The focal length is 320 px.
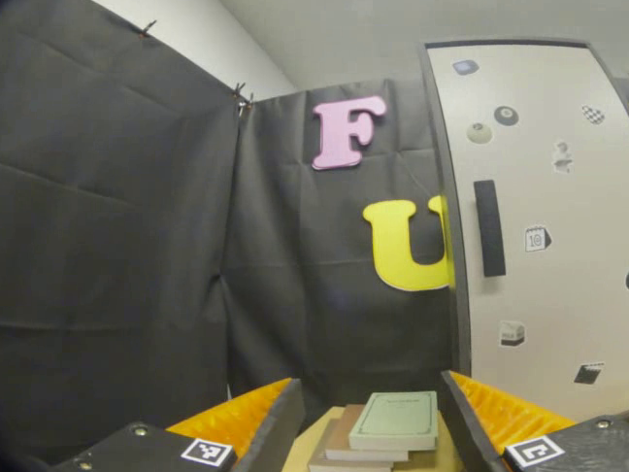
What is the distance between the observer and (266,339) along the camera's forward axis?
110.0cm

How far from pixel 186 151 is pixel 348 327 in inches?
37.37

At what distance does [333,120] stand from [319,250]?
0.634m

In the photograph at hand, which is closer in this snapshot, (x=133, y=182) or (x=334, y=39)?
(x=133, y=182)

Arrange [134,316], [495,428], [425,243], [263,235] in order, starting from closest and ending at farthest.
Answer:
[495,428] → [134,316] → [425,243] → [263,235]

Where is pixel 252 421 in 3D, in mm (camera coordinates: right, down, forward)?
(-29, 85, 105)

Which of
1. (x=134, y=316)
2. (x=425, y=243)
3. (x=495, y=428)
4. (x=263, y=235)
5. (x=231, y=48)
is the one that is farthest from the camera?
(x=231, y=48)

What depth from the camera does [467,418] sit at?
0.301ft

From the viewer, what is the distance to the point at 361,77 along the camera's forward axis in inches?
105.18

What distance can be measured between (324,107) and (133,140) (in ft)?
2.736

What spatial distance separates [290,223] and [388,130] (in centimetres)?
57.9

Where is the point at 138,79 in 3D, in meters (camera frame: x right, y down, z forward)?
(-0.660, -0.603, 0.835)

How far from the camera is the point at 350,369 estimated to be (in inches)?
38.44

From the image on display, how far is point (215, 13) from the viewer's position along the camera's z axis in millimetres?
1625

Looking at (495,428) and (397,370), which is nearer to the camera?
(495,428)

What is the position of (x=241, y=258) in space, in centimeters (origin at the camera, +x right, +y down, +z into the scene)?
(-29.0, 10.2, 119.4)

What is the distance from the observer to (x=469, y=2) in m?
1.461

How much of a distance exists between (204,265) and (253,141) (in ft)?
2.173

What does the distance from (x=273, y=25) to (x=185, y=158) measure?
1915 mm

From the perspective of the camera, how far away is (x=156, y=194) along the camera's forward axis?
94.4 cm

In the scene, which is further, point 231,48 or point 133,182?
point 231,48

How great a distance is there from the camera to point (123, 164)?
0.815 m

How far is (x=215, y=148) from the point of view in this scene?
4.126ft
